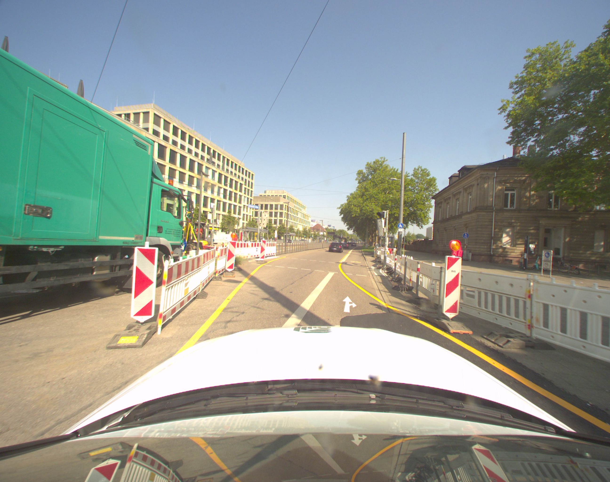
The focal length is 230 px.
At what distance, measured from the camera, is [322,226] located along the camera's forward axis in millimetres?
37812

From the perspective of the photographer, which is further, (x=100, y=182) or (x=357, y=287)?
(x=357, y=287)

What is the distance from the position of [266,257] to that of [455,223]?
26525 mm

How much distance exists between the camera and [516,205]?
23123 mm

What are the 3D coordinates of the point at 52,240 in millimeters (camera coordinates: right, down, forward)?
(-4084, 18, 3625)

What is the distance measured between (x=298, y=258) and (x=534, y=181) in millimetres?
24972

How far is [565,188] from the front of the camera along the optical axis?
1493 centimetres

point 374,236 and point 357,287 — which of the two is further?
point 374,236

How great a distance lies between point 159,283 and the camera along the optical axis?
3607 mm

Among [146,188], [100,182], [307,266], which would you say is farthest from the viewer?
[307,266]

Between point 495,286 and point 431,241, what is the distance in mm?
41107

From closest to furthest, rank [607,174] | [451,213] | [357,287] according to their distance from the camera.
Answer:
[357,287]
[607,174]
[451,213]

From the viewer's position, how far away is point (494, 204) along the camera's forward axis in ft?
76.4

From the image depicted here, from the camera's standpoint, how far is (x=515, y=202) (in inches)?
909

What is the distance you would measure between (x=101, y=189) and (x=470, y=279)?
7470 mm

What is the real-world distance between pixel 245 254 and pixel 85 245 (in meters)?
8.29

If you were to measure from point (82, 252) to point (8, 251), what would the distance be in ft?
2.90

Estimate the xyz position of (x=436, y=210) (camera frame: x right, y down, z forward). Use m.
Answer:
(21.46, -4.89, 38.62)

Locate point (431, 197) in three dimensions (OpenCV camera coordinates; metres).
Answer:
(23.17, -7.83, 43.32)

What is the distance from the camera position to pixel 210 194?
59.0 m

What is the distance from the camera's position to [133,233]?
508 centimetres

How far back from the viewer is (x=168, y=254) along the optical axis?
3765 mm

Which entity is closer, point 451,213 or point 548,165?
point 548,165
